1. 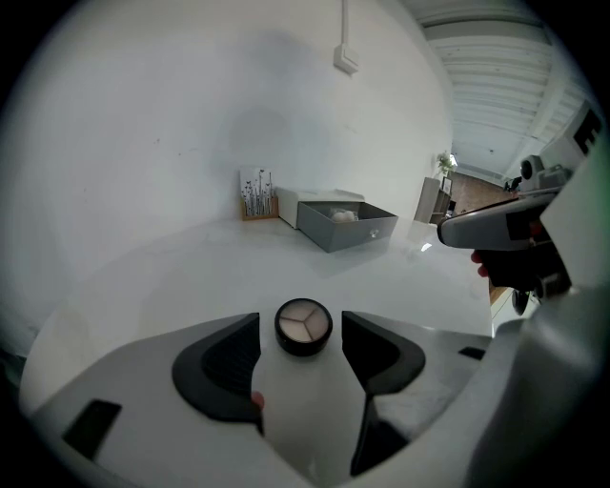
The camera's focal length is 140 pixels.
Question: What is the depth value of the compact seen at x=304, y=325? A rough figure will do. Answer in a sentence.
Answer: The photo places the compact seen at x=304, y=325 at a depth of 96 millimetres.

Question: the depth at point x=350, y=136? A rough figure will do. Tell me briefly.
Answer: The depth of point x=350, y=136 is 442 millimetres.

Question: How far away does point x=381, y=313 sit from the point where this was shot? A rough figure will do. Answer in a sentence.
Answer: By my estimate, point x=381, y=313 is 147 millimetres from the camera.

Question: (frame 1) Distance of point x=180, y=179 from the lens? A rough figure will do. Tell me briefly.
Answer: The camera's distance to point x=180, y=179 comes out to 264 millimetres.

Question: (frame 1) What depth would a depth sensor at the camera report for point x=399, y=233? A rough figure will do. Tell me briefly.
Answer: From the lens, point x=399, y=233 is about 392 millimetres away.

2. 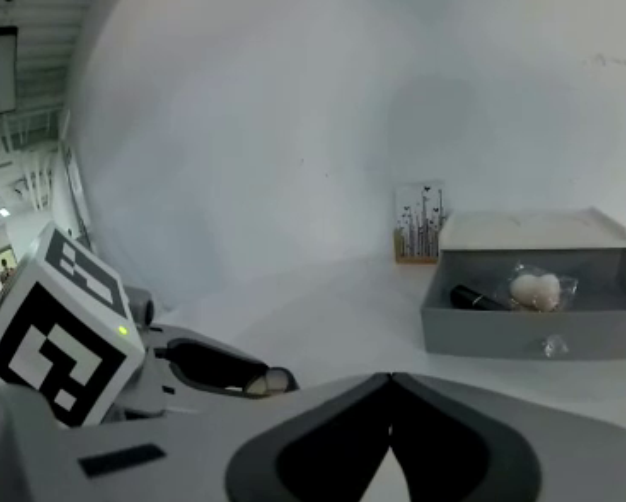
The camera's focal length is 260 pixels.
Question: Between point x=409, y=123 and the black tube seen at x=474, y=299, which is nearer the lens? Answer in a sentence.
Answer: When the black tube seen at x=474, y=299 and point x=409, y=123 are compared by distance to the camera, the closer is the black tube seen at x=474, y=299.

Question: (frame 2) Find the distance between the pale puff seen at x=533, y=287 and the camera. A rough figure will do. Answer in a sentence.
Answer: Along the camera's viewing axis, the pale puff seen at x=533, y=287 is 207 millimetres out.

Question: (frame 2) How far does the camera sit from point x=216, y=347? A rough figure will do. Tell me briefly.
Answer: Point x=216, y=347 lies at roughly 223 millimetres from the camera.

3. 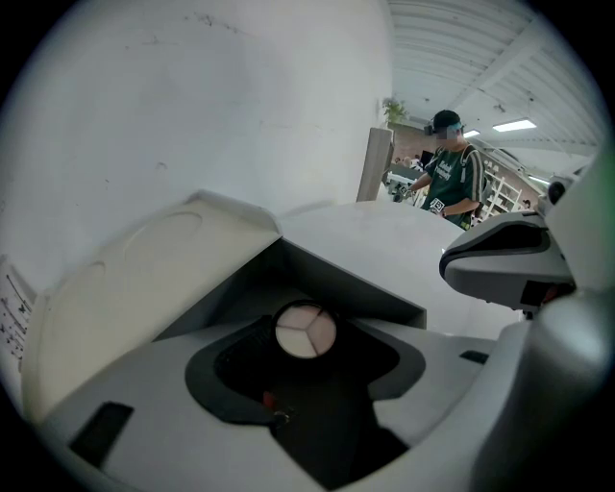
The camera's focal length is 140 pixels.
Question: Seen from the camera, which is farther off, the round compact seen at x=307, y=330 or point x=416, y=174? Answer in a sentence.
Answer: Between point x=416, y=174 and the round compact seen at x=307, y=330, the one that lies farther from the camera is point x=416, y=174.

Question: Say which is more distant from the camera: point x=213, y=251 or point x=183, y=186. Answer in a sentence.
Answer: As for point x=213, y=251 and point x=183, y=186, the farther away is point x=183, y=186.

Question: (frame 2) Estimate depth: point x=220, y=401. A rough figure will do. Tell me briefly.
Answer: Point x=220, y=401 appears at a camera distance of 155 millimetres.

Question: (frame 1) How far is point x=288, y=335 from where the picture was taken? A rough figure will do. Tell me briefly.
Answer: Measured from the camera, point x=288, y=335 is 92 millimetres away.

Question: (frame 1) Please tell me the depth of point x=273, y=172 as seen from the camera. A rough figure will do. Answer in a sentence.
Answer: By my estimate, point x=273, y=172 is 377 millimetres from the camera.

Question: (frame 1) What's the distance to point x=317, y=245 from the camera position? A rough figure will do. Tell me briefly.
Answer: The distance from the camera to point x=317, y=245 is 275 millimetres.

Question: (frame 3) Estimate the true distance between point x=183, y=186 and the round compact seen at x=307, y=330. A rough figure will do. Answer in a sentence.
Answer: The vector from point x=183, y=186 to the round compact seen at x=307, y=330 has a length of 201 millimetres.

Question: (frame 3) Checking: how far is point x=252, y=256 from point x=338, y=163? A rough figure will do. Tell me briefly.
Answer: From point x=252, y=256 to point x=338, y=163 it is 542 millimetres.

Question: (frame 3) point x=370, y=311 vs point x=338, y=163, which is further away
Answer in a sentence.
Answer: As for point x=370, y=311 and point x=338, y=163, the farther away is point x=338, y=163.

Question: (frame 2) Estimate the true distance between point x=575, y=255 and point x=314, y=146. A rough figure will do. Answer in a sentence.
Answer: The actual distance between point x=575, y=255 and point x=314, y=146 is close to 487 millimetres.

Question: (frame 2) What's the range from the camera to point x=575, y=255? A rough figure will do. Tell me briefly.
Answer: The distance from the camera to point x=575, y=255 is 198 millimetres.

